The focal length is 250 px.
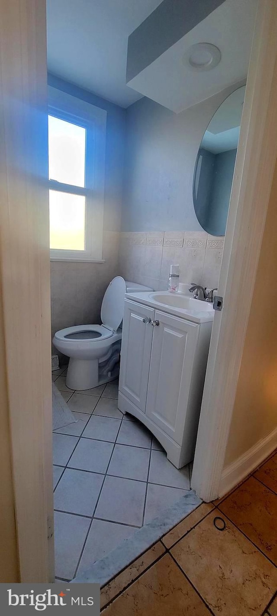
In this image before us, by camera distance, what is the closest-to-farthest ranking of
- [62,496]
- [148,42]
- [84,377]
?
[62,496] → [148,42] → [84,377]

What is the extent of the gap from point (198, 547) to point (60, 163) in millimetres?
2487

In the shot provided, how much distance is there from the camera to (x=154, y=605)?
78cm

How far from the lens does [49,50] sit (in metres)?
1.65

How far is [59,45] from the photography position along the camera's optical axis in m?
1.58

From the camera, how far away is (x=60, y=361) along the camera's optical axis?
7.58 ft

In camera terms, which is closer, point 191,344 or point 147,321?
point 191,344

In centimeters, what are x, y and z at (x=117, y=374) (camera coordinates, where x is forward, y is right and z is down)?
(218, -18, 58)

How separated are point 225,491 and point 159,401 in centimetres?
50

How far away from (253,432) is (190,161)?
1.67 m

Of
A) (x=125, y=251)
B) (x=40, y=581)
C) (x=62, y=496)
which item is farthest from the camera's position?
(x=125, y=251)

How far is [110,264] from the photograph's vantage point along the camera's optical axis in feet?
7.78

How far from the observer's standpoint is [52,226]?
2.07 m

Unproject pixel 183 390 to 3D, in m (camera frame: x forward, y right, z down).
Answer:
(1.19, 0.22, 0.39)

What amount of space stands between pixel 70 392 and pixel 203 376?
1.14 metres

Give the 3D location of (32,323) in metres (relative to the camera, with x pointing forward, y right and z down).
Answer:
(0.50, -0.21, 0.03)

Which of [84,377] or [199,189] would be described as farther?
[84,377]

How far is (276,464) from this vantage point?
140cm

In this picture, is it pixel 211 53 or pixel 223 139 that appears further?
pixel 223 139

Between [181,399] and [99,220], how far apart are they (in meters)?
1.69

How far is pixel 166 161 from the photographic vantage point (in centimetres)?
182

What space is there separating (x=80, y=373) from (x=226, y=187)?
162 centimetres

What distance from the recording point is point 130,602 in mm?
786
